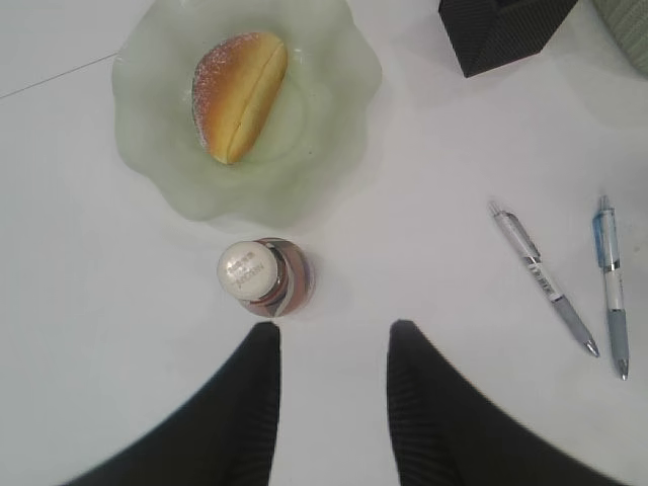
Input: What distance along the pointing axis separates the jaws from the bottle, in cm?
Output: 14.1 centimetres.
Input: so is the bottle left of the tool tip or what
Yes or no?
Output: Yes.
